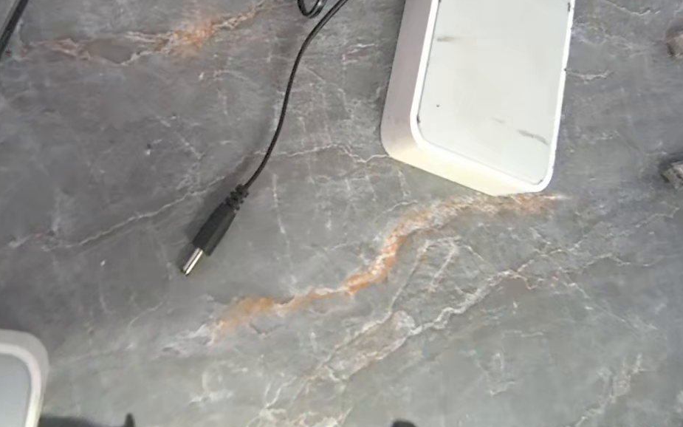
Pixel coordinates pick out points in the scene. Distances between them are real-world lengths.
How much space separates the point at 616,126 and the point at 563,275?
0.264 ft

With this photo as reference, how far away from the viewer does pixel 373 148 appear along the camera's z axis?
0.213 m

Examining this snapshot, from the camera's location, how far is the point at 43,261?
0.501 ft

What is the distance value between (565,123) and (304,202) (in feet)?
0.467

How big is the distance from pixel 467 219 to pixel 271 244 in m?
0.091

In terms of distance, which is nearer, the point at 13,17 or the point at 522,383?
the point at 13,17

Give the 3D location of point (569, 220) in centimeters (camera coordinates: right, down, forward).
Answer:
(10.3, 0.2, 26.0)

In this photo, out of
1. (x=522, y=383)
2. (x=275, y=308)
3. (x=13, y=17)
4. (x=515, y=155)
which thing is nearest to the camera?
(x=13, y=17)

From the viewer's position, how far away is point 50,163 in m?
0.155

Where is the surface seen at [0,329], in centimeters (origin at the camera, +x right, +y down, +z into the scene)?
(-11.0, 3.5, 14.6)

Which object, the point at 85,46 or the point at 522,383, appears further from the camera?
the point at 522,383

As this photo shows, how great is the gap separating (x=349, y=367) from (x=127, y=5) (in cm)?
15.4

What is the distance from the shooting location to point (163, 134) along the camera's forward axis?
6.81 inches

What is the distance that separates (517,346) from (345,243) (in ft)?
0.303

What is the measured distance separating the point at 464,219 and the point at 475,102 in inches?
1.92

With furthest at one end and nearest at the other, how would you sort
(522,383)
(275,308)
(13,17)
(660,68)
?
(660,68) > (522,383) > (275,308) > (13,17)

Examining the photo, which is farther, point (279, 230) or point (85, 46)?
point (279, 230)

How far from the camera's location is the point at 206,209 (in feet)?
0.589

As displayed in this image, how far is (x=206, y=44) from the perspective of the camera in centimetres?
18.2

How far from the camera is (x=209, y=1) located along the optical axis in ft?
0.601

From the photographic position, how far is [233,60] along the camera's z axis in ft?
0.612

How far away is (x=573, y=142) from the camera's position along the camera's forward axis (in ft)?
0.868

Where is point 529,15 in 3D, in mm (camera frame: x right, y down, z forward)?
(77, -80, 226)
